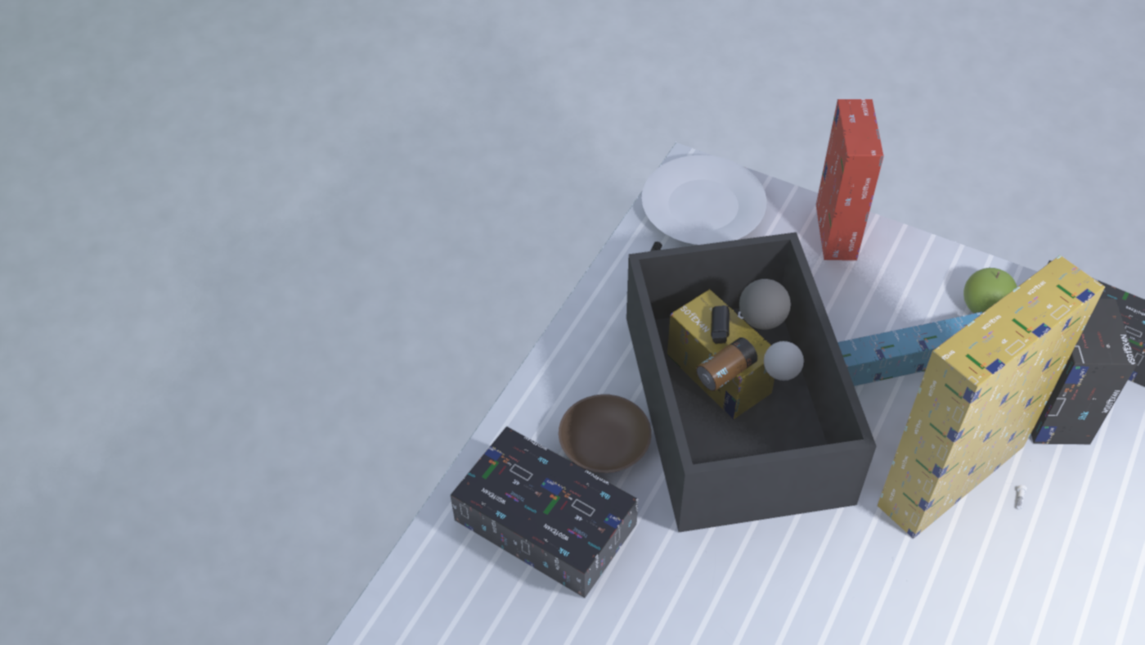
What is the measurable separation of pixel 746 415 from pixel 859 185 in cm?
30.7

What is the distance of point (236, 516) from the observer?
6.844 ft

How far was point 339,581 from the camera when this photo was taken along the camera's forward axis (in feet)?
6.595

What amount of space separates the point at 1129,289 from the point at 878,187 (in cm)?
51.4

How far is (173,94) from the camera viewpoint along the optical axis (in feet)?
9.003

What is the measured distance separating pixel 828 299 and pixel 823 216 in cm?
11.7

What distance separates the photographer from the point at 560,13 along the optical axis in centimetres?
290.4

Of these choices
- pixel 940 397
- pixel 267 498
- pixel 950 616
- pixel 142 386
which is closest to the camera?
pixel 940 397

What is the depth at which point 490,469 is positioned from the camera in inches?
52.41

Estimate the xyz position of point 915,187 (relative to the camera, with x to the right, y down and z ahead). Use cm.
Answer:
(70.2, -27.5, 254.2)

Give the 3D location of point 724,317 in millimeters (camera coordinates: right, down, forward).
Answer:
(171, -5, 1401)

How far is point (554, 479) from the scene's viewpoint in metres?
1.323

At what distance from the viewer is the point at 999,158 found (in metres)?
2.592

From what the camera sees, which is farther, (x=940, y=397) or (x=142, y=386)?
(x=142, y=386)

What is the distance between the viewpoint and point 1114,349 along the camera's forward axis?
1.299 meters

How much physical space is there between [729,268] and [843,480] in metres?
0.296

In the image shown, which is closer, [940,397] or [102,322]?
[940,397]
